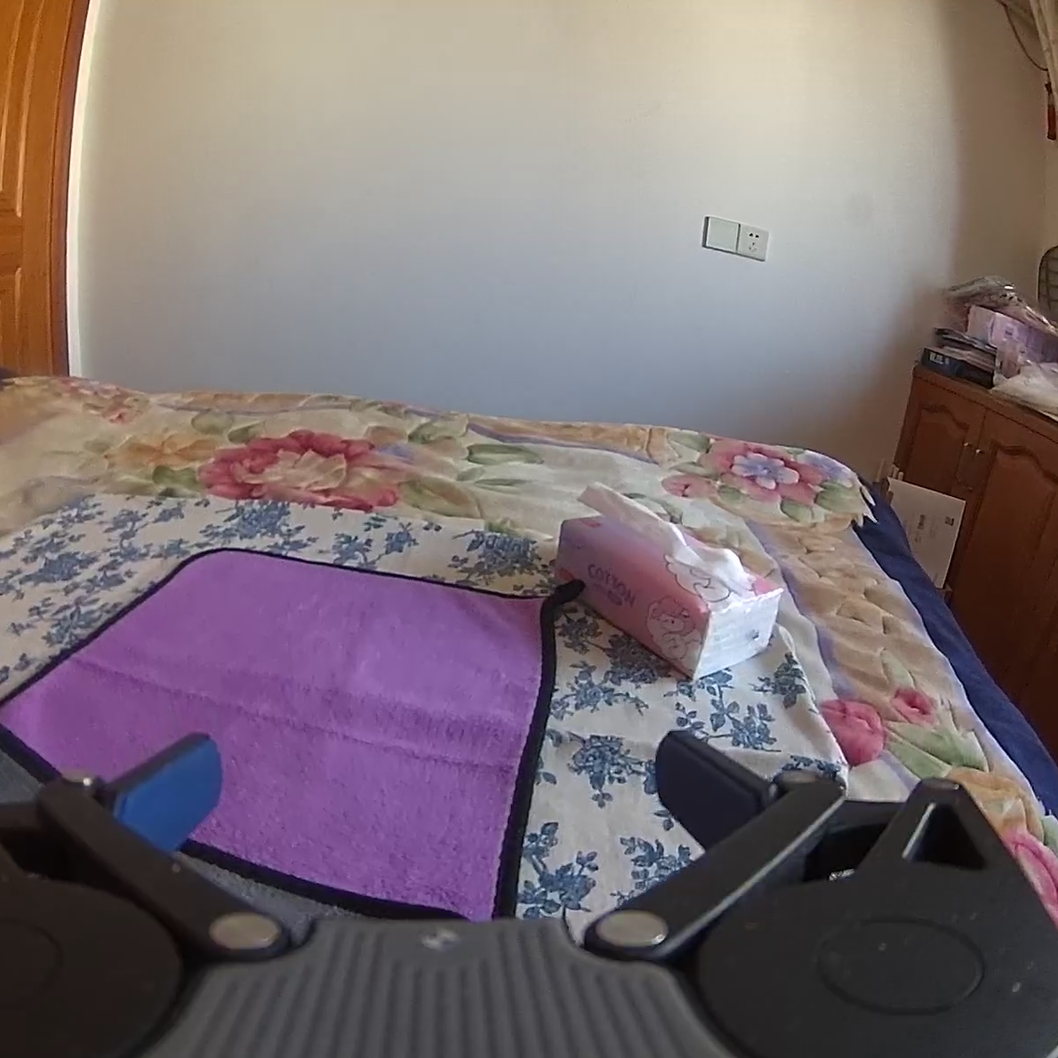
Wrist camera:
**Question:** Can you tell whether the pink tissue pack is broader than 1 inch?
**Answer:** yes

